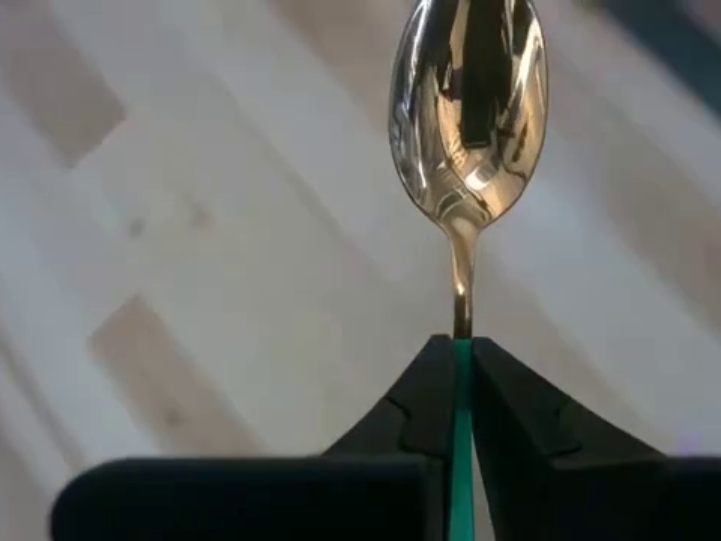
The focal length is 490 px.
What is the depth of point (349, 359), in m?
0.223
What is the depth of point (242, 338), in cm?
23.3
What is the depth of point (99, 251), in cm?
25.0
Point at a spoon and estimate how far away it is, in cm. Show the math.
Position in the image: (469, 80)
Endpoints: (397, 169), (533, 169)
Apparent size = 533 − 397 = 136 px
Real size ≈ 3.1 cm
Distance from the camera = focal length × real size ÷ apparent size = 490 × 3.1 ÷ 136 = 11.2 cm
